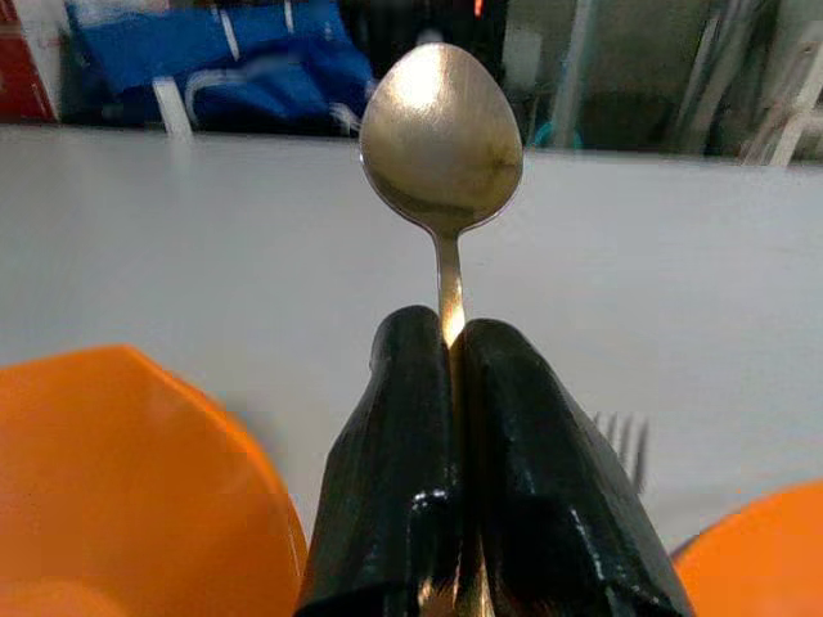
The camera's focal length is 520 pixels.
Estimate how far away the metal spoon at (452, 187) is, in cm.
13.2
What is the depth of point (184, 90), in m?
0.61
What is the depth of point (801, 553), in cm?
16.3
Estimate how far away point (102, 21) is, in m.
0.61
